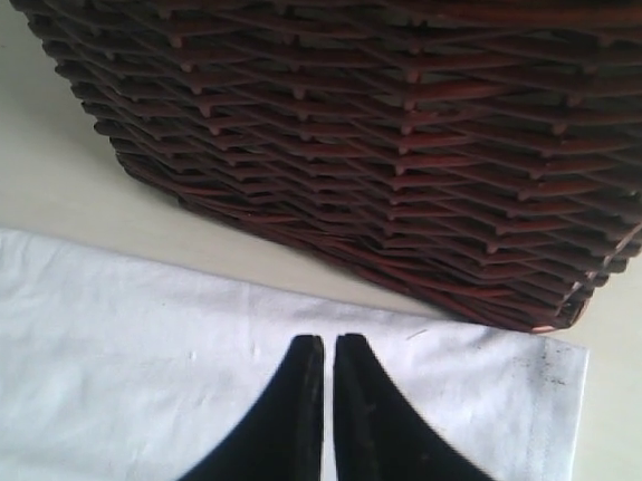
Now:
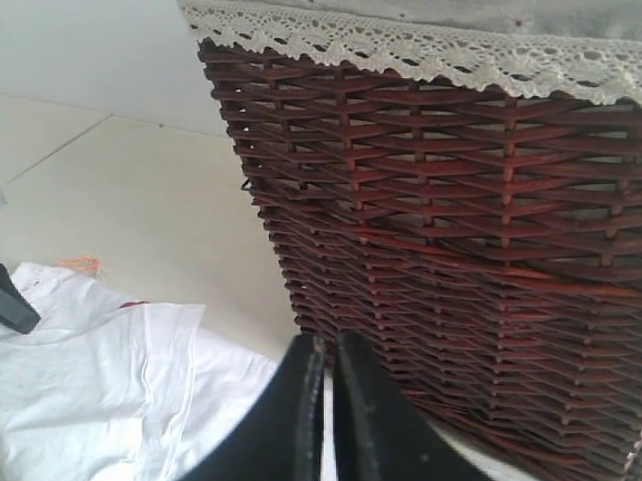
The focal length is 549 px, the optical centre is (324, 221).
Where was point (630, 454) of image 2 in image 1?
[576, 284]
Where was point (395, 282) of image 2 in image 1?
[218, 47]
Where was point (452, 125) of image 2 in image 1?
out of view
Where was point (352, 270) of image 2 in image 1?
[139, 29]
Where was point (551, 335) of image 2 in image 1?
[490, 124]
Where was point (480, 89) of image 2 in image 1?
out of view
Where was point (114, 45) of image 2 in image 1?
out of view
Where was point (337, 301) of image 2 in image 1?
[138, 93]
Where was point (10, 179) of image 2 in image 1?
out of view
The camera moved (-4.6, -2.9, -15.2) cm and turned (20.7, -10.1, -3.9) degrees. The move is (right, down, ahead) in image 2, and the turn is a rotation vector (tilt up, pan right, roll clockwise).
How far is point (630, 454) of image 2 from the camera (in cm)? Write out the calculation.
In image 1: (576, 284)
Lens distortion: small
Without the rotation = (576, 284) rotated by (-20.7, 10.1, 3.9) degrees = (737, 552)
Disparity in x = 737 - 630 = 107 px
Pixels from centre = 737 - 324 = 413 px
Depth = (focal length * move right - pixels from centre * move ahead) / disparity = (549 * (-4.6) - 413 * (-15.2)) / 107 = (-2525.4 - (-6277.6)) / 107 = 3752.2 / 107 = 35.1 cm
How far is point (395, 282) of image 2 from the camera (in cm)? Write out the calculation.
In image 1: (218, 47)
Lens distortion: small
Without the rotation = (218, 47) rotated by (-20.7, 10.1, 3.9) degrees = (324, 249)
Disparity in x = 324 - 395 = -71 px
Pixels from centre = 324 - 324 = 0 px
Depth = (focal length * move right - pixels from centre * move ahead) / disparity = (549 * (-4.6) - 0 * (-15.2)) / (-71) = (-2525.4 - 0) / (-71) = -2525.4 / (-71) = 35.6 cm
